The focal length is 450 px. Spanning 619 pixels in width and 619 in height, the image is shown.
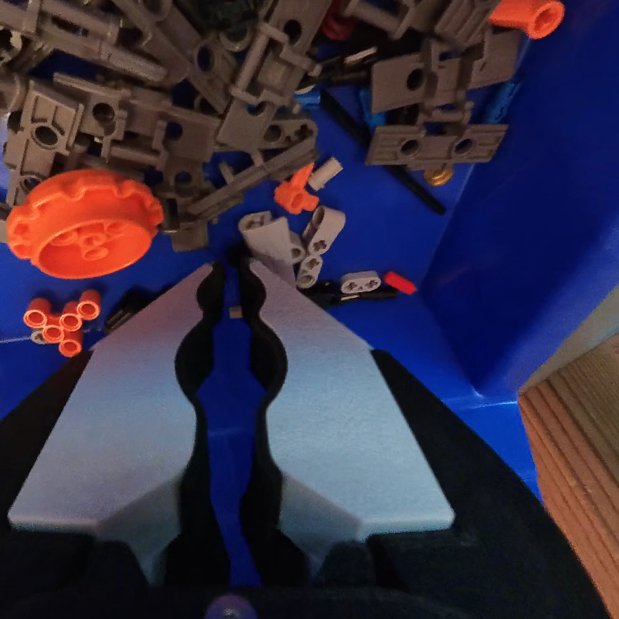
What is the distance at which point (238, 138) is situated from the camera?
0.108 m

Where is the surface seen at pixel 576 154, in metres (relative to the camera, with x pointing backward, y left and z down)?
(-0.119, -0.060, -0.037)

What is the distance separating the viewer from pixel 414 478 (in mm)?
73

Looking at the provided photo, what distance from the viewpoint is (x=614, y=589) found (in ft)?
1.042

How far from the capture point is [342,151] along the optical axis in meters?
0.134

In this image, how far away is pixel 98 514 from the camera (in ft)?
0.195

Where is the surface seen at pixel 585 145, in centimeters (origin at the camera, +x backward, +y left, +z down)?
(-11.6, -6.1, -3.8)

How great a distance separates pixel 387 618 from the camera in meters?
0.052

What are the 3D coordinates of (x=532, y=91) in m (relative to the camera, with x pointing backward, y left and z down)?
(-0.126, -0.054, -0.055)

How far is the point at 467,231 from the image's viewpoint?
0.528ft

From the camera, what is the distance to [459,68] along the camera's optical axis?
0.117m

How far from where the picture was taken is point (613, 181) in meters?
0.112

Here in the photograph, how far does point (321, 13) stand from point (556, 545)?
0.104 m
